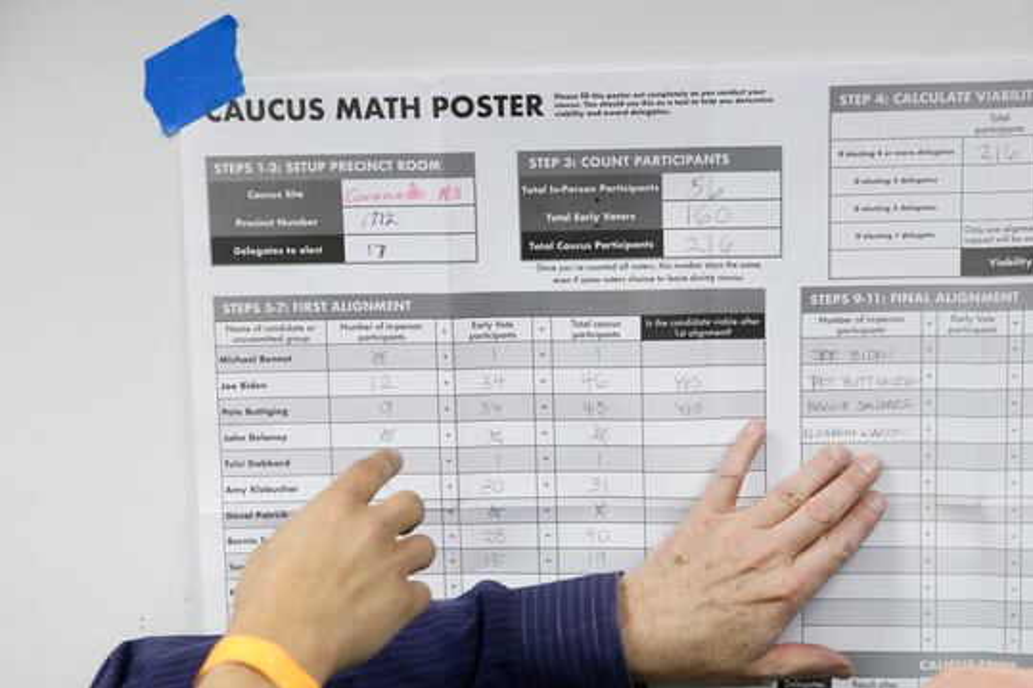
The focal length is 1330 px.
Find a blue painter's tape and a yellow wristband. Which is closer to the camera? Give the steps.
Blue painter's tape: at (194, 75), depth ≈ 86.2 cm
Yellow wristband: at (275, 675), depth ≈ 70.7 cm
Depths: 70.7 < 86.2
Closer to the camera: yellow wristband
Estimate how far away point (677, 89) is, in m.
0.844
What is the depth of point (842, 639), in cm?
87.3
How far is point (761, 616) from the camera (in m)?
0.827
